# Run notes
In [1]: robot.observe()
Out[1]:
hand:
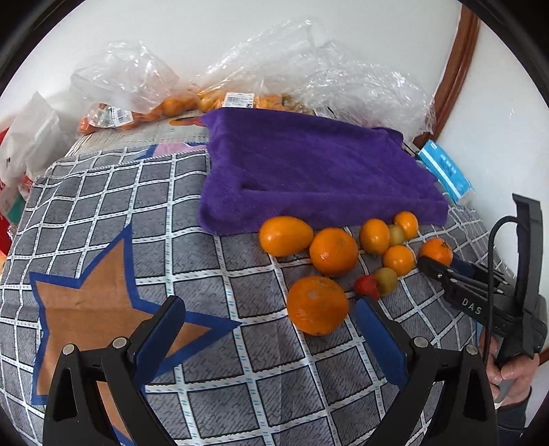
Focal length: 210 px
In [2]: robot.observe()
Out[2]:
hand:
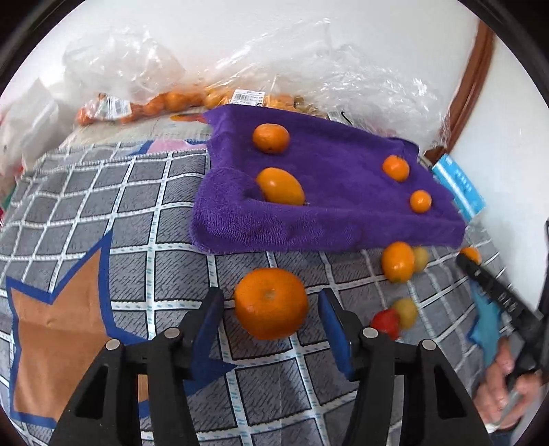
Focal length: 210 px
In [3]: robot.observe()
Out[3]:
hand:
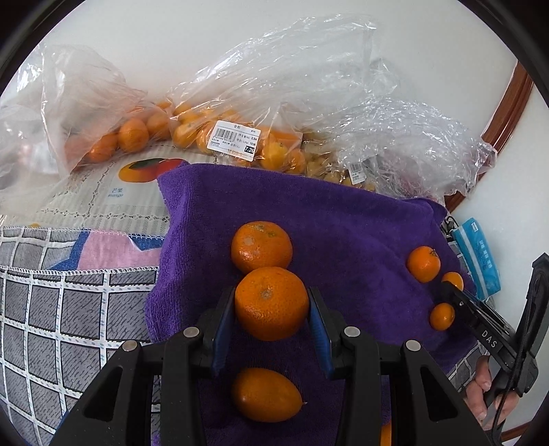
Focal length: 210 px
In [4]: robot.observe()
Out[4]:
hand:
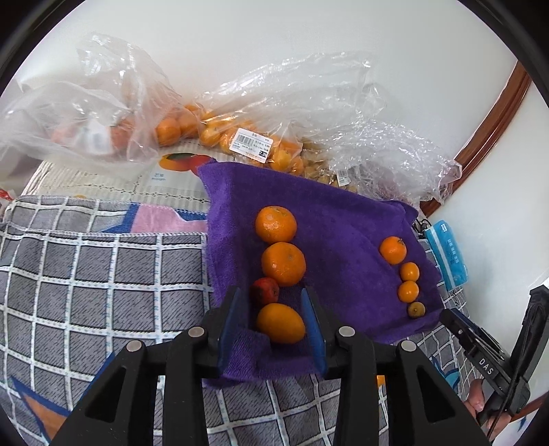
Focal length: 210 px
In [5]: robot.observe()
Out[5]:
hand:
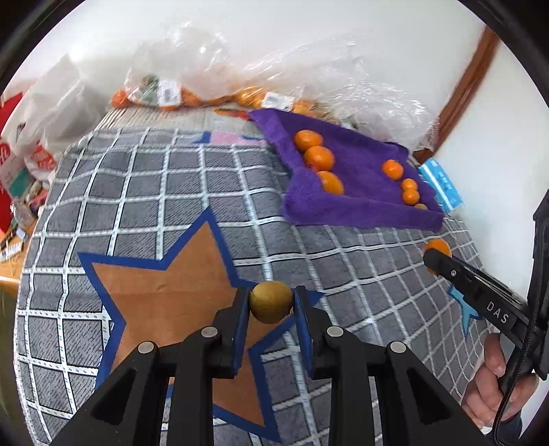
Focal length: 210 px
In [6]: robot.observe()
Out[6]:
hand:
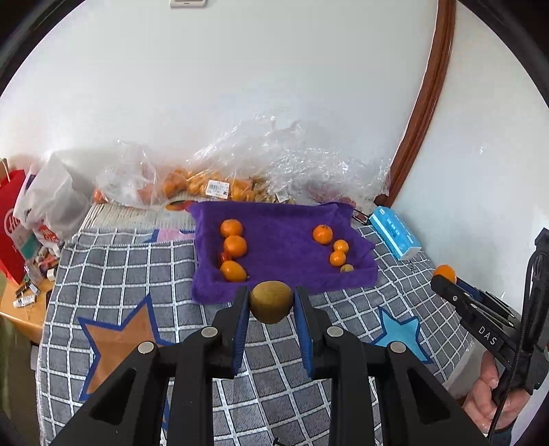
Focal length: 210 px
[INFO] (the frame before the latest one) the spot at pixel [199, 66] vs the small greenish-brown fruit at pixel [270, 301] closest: the small greenish-brown fruit at pixel [270, 301]
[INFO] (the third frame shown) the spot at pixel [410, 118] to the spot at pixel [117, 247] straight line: 0.340 meters
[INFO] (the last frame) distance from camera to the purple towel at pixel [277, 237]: 0.437 meters
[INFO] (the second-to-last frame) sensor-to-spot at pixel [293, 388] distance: 0.120 meters
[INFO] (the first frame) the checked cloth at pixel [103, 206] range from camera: 0.166 meters
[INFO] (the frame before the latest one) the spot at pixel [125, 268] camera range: 0.129 meters
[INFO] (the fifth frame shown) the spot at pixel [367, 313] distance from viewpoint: 0.175 meters
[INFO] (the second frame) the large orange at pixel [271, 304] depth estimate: 0.097 meters
